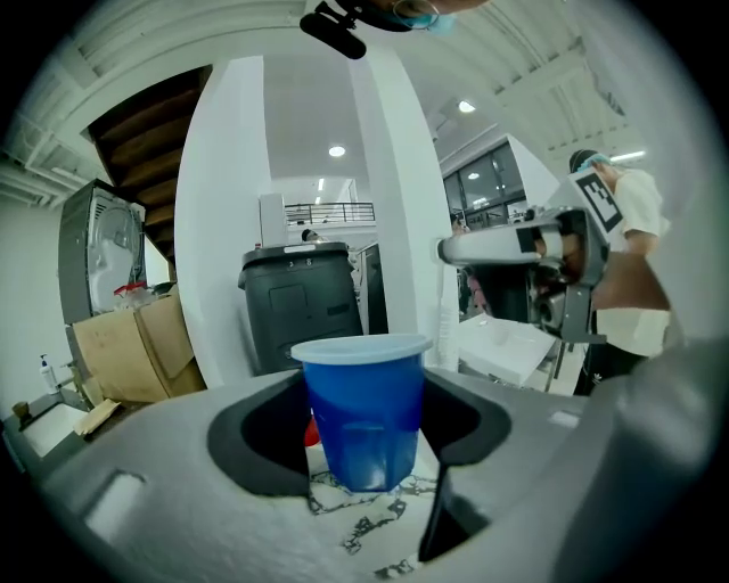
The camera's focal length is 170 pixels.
**The dark grey bin at pixel (302, 305) is how far from the camera? Use a full sentence.**
From the viewpoint of this photo, the dark grey bin at pixel (302, 305) is 0.7 meters away.

**Which is at less depth: the spot at (322, 263) or the spot at (465, 180)? Use a full sentence.**
For the spot at (322, 263) versus the spot at (465, 180), closer to the camera is the spot at (322, 263).

**What's the depth to the spot at (337, 173)? Use a full sentence.**
The spot at (337, 173) sits 4.6 meters from the camera.

